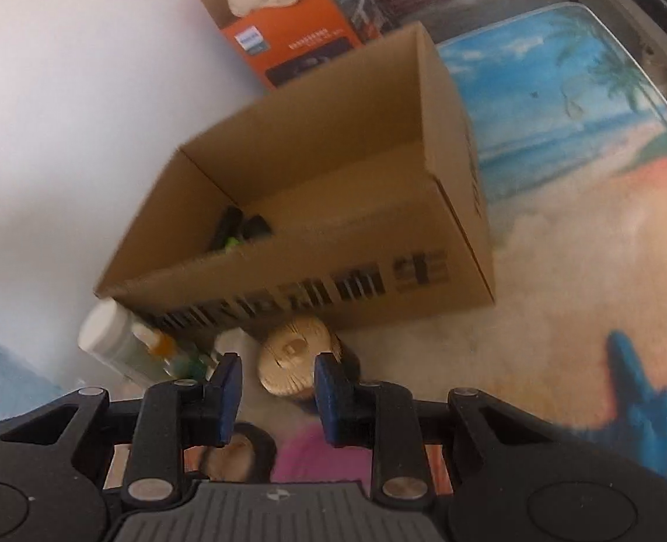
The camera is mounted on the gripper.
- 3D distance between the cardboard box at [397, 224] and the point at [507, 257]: 10.8 cm
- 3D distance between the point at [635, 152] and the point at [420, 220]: 19.9 cm
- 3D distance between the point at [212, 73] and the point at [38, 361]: 106.6 cm
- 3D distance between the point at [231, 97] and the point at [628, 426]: 148.7 cm
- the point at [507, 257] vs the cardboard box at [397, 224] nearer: the cardboard box at [397, 224]
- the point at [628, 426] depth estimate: 17.1 cm
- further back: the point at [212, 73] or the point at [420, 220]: the point at [212, 73]
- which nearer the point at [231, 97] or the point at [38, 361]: the point at [38, 361]
